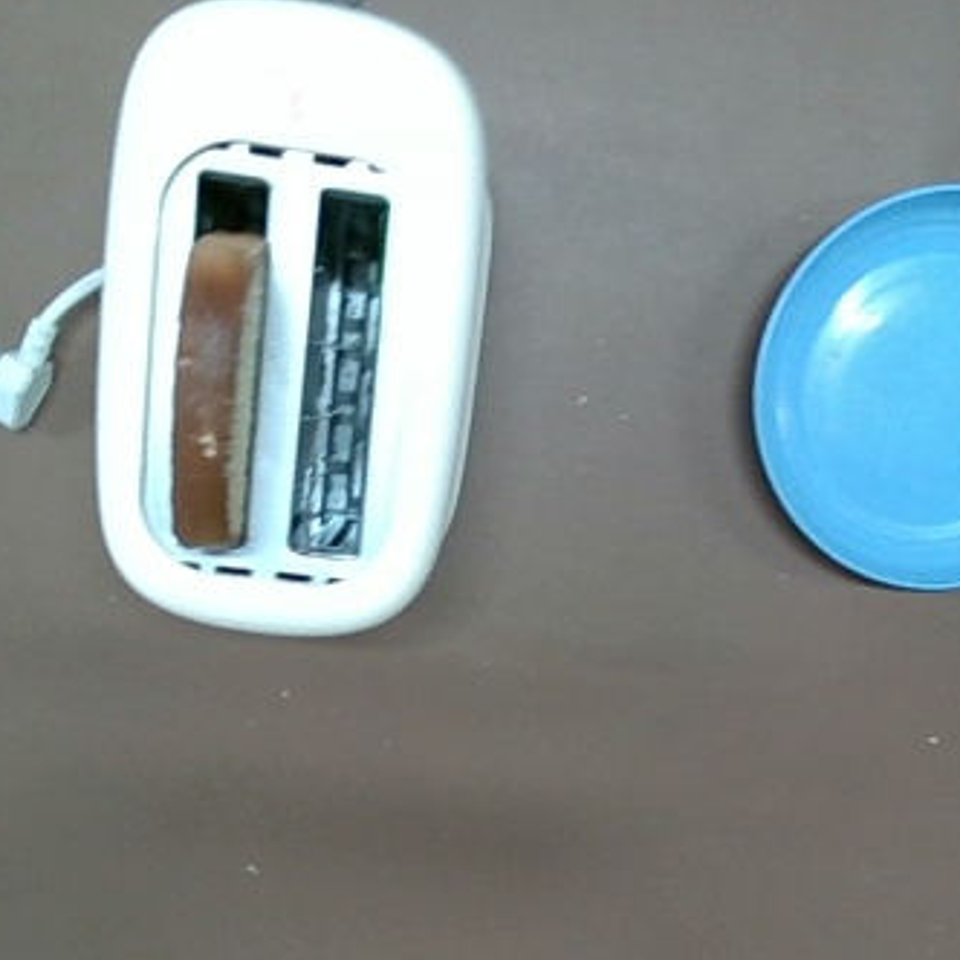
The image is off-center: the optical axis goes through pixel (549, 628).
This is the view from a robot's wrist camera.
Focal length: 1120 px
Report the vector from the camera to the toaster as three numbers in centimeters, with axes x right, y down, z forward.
(-8.7, -15.9, 38.5)

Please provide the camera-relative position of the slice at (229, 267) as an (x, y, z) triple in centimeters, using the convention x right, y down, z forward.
(-9.9, -11.2, 34.6)

